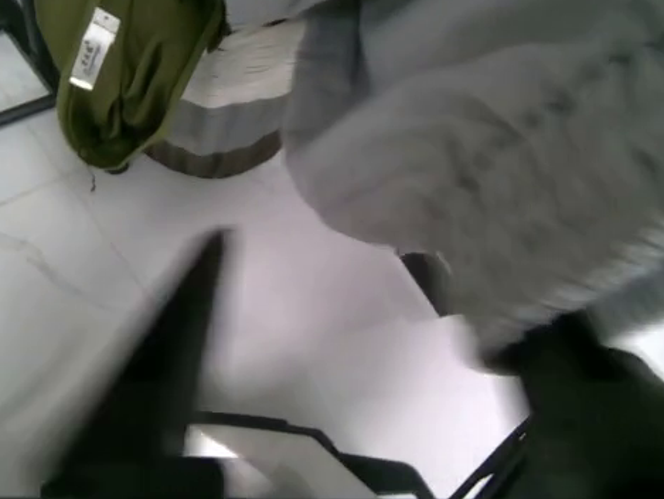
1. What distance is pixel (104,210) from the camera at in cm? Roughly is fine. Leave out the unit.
68
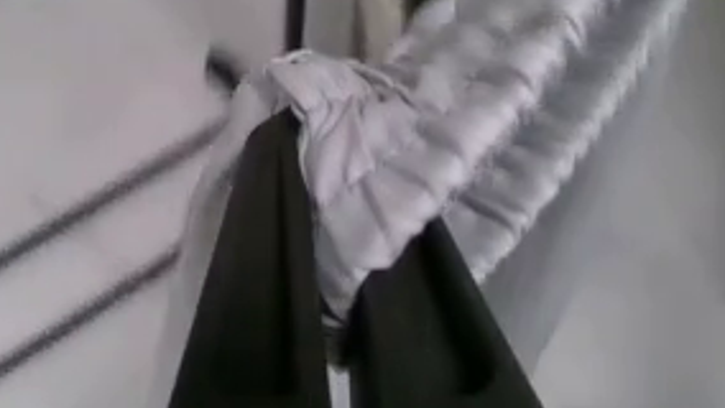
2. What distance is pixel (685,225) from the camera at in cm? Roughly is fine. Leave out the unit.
129
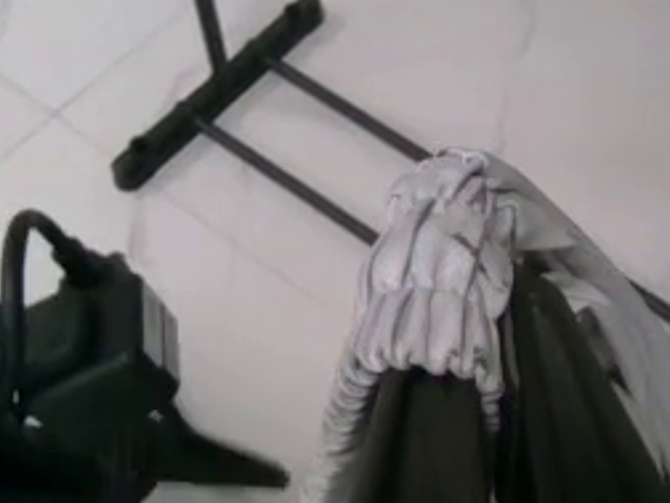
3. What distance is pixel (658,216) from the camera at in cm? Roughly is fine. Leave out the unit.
114
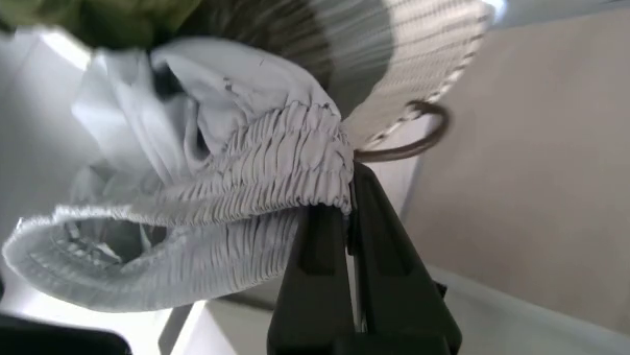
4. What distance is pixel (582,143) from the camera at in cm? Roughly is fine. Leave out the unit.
80
